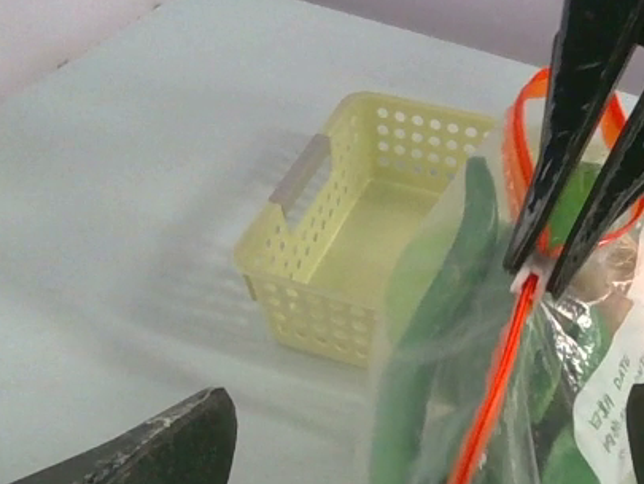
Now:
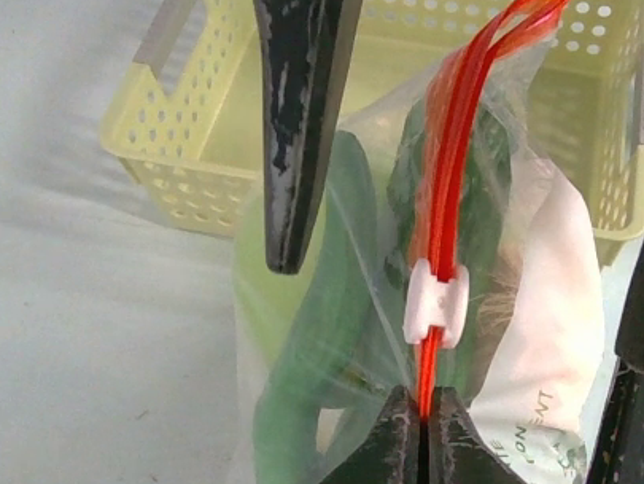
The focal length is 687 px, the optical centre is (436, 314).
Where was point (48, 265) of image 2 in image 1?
[163, 362]
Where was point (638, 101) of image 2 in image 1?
out of view
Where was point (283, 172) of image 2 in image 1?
moved
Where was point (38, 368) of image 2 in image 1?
hidden
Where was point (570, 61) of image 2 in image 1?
hidden
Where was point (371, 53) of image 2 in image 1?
[464, 214]
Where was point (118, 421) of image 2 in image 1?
out of view
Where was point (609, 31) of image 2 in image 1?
out of view
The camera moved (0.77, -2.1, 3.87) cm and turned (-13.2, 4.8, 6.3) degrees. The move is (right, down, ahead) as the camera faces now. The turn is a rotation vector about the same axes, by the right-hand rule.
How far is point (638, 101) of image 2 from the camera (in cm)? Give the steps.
In image 1: out of view, so can't triangulate
Depth by eye ≈ 39.2 cm
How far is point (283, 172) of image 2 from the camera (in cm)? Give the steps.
In image 1: it moved, so can't triangulate
Depth by eye ≈ 10.1 cm
